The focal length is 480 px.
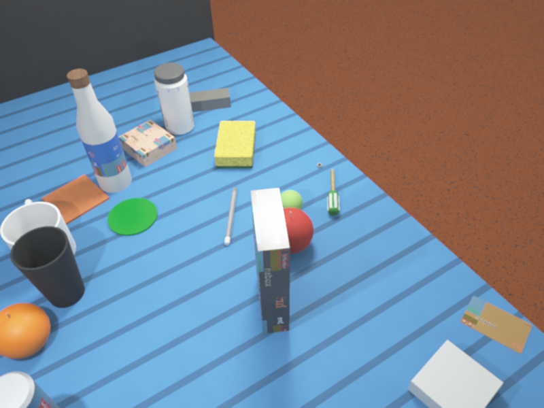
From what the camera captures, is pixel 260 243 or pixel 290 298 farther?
pixel 290 298

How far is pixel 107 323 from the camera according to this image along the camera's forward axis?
0.704 m

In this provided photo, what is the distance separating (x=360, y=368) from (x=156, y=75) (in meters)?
0.631

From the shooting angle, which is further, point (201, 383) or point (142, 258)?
point (142, 258)

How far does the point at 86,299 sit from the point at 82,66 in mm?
647

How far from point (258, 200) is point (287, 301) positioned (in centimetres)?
14.2

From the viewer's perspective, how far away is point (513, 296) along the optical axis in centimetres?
174.3

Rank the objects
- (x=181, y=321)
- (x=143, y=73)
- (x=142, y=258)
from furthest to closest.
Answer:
(x=143, y=73), (x=142, y=258), (x=181, y=321)

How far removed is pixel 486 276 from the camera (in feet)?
5.916

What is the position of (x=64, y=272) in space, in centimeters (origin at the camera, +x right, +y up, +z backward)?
(-28.9, -9.5, -66.8)

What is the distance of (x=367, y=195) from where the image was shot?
34.25 inches

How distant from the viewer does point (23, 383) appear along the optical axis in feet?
1.664

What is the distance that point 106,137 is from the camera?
31.68 inches

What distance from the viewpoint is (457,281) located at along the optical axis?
0.740 meters

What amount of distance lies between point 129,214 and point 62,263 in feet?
0.667

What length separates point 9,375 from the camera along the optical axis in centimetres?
51.4

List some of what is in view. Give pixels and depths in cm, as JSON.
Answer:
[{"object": "jar", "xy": [174, 98], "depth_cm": 92.8}, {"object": "box", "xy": [271, 259], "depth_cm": 56.0}, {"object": "sponge", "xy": [235, 145], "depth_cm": 92.4}, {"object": "cup", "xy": [54, 275], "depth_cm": 65.6}]

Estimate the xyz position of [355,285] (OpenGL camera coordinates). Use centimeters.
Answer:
(12.8, -12.5, -74.0)
